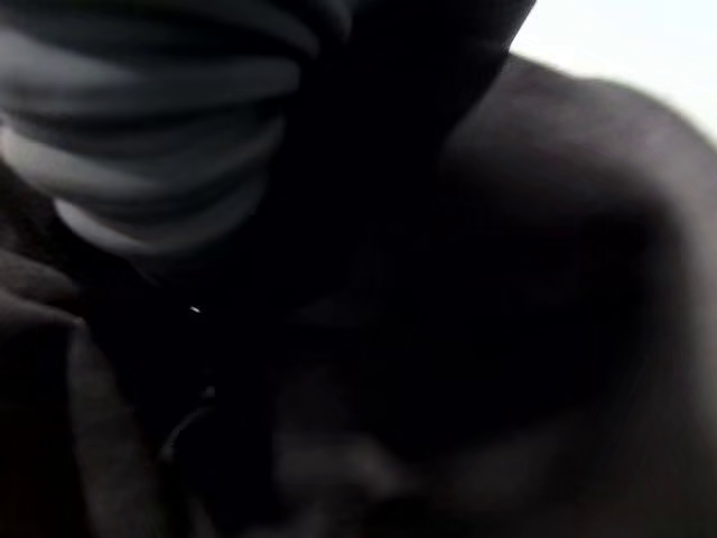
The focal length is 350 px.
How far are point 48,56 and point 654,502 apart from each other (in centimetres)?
18.4

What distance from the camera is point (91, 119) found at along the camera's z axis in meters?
0.062

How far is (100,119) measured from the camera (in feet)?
0.203

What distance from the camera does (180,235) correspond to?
0.314 feet

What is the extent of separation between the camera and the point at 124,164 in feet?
0.237

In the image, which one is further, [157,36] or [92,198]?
[92,198]

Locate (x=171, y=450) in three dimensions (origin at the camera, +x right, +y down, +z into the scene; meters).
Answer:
(-0.050, 0.048, 0.104)

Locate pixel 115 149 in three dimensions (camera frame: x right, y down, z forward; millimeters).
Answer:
(-44, -27, 69)

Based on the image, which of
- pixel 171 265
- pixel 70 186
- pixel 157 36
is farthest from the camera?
pixel 171 265

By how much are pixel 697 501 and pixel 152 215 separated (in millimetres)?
172

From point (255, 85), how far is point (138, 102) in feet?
0.070

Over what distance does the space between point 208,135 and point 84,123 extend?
0.070 feet

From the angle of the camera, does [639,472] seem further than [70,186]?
Yes

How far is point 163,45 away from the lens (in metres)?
0.055

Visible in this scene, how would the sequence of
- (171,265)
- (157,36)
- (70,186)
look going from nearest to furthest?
(157,36), (70,186), (171,265)

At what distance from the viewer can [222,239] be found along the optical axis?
0.102m

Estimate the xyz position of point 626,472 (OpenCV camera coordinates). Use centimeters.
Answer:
(9.4, 6.2, 11.5)

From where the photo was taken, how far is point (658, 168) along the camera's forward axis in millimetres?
118

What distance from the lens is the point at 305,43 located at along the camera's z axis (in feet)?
0.242

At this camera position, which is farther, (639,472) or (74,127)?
(639,472)

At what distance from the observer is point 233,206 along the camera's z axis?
95 millimetres

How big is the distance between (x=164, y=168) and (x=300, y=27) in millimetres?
39
